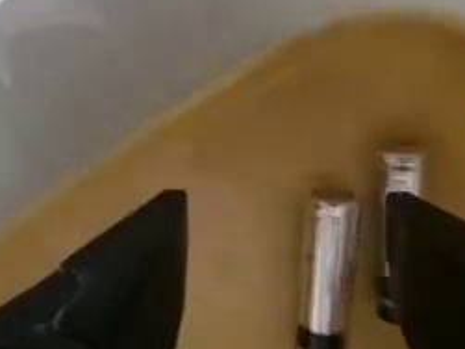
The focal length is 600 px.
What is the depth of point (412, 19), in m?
0.159
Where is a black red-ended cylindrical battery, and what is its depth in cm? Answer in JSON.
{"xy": [330, 219], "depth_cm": 15.4}
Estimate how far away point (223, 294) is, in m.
0.170
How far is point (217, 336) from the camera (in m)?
0.172
